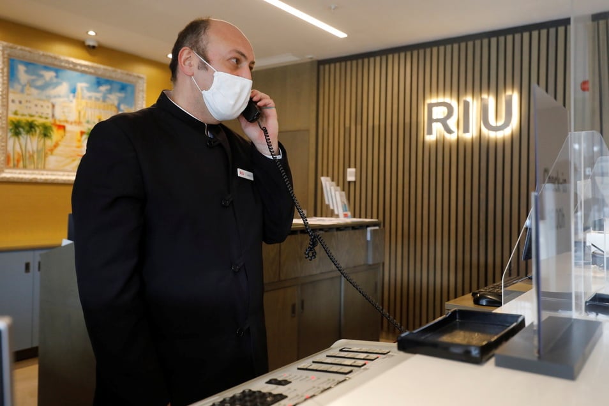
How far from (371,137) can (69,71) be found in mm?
3692

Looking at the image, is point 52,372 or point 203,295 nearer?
point 203,295

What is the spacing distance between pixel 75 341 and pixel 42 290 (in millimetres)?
439

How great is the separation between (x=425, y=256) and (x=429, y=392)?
5015 mm

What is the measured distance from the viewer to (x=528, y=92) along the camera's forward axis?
5.00 m

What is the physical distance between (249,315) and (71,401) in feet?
4.60

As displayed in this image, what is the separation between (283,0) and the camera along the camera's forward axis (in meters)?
4.41

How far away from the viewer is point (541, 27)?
4.93 meters

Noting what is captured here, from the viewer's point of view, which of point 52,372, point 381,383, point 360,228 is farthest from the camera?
point 360,228

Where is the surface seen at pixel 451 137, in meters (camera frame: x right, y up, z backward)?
(1.65, 0.73, -5.47)

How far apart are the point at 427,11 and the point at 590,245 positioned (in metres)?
3.45

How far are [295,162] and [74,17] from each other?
313 centimetres

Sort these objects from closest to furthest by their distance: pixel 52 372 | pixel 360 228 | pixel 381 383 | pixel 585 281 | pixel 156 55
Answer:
pixel 381 383
pixel 585 281
pixel 52 372
pixel 360 228
pixel 156 55

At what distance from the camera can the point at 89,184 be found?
1.46 meters

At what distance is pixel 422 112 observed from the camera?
18.6ft

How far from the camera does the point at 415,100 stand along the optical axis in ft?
18.7

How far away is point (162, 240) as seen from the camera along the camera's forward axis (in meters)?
1.57

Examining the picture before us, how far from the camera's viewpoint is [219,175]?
174 centimetres

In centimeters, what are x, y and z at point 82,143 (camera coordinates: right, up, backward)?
(-272, 72, -596)

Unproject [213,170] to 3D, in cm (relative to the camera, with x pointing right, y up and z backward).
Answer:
(-32, 11, -173)

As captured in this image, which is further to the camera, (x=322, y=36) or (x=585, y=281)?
(x=322, y=36)

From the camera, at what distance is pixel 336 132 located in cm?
638

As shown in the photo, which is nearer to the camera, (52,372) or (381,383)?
(381,383)
